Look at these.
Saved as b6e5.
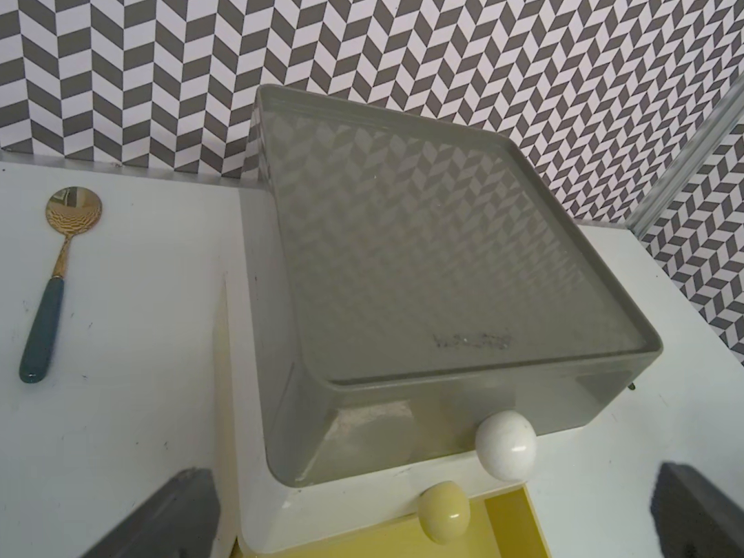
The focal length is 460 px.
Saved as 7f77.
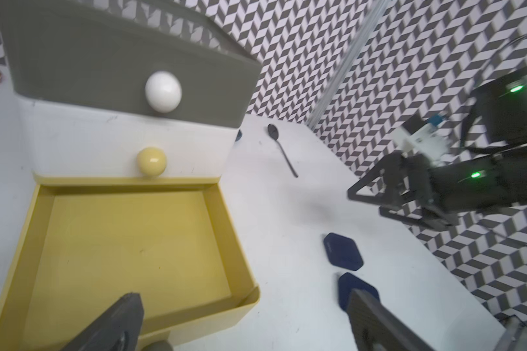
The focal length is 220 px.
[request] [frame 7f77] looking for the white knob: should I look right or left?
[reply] left
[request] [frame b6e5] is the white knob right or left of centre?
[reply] right
